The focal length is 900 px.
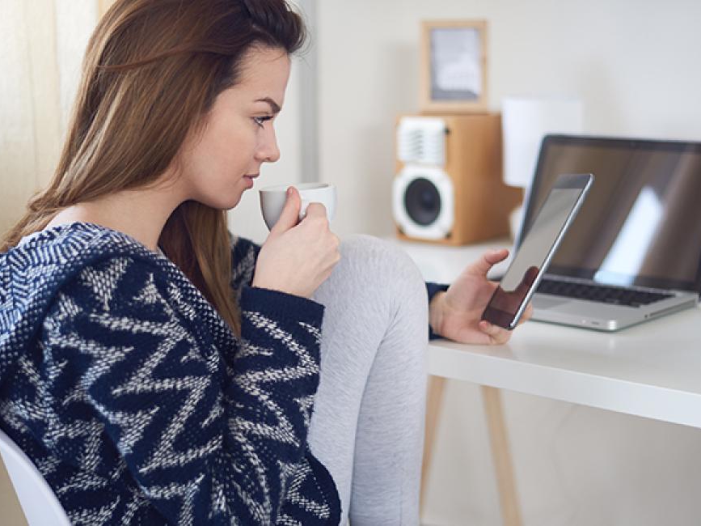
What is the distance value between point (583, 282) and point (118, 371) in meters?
0.81

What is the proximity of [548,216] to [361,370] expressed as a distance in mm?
310

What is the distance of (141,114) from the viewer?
849 millimetres

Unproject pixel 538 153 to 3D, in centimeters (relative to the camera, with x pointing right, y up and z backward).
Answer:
(31, 18, -149)

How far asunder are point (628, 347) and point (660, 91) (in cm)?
87

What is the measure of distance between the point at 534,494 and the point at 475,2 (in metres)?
1.08

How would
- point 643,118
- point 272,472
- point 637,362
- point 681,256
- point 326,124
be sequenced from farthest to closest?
point 326,124 → point 643,118 → point 681,256 → point 637,362 → point 272,472

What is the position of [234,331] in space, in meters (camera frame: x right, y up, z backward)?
(-0.13, -0.08, -1.01)

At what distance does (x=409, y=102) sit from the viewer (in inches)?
81.7

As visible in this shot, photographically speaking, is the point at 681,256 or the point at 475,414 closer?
the point at 681,256

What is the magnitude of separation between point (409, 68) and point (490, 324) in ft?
3.74

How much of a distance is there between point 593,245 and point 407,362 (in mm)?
527

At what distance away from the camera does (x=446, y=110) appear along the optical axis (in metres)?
1.84

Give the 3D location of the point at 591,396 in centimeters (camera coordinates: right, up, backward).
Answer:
(25, -14, -94)

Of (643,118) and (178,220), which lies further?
(643,118)

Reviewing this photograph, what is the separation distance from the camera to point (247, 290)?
2.73 feet

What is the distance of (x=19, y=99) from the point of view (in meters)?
1.16

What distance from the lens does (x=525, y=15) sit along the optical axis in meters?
1.88

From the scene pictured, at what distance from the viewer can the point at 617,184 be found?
1.38 meters

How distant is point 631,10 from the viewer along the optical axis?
175 cm

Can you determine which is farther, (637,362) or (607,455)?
(607,455)

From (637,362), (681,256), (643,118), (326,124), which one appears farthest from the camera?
(326,124)

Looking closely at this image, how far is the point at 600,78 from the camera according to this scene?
5.91 feet
